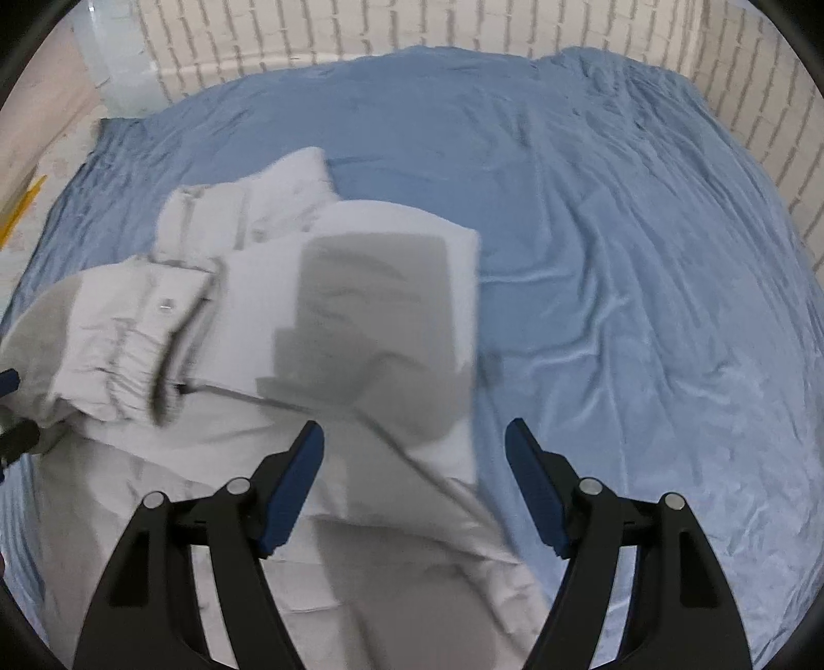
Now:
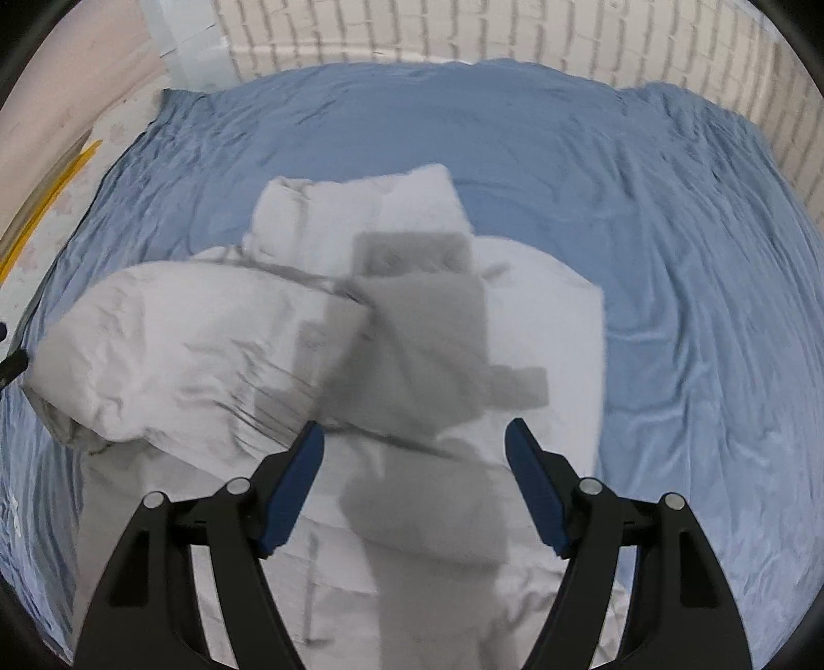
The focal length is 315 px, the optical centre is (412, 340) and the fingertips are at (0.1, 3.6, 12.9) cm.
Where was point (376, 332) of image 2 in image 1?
[213, 293]
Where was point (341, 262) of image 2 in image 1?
[217, 247]
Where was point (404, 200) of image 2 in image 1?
[272, 182]
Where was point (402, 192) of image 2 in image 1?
[271, 176]
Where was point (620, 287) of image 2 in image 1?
[508, 231]
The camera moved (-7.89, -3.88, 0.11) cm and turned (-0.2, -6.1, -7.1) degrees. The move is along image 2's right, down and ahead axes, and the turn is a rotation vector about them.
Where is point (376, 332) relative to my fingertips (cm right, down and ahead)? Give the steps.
Same point in image 1: (213, 293)
Lens distortion: too large to triangulate
Depth by eye ~ 17.6 cm
Right of the camera = (x - centre x) * depth / focal length = (376 - 412) * 17.6 / 315 = -2.0 cm
Down from the camera = (y - centre y) * depth / focal length = (332 - 340) * 17.6 / 315 = -0.4 cm
Offset = (right, down, depth) - fingertips = (-2.0, -0.4, 17.6) - (0.1, 3.6, 12.9) = (-2.1, -4.0, 4.7) cm
Is that point where the fingertips would close? no
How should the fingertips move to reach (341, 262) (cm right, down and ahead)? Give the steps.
Same point in image 1: (217, 247)
Lens distortion: too large to triangulate
Depth by eye ~ 25.1 cm
Right of the camera ~ -6.0 cm
Down from the camera ~ -6.4 cm
Offset = (right, down, depth) - fingertips = (-6.0, -6.4, 25.1) - (0.1, 3.6, 12.9) = (-6.1, -10.0, 12.2) cm
Is that point where the fingertips would close? no
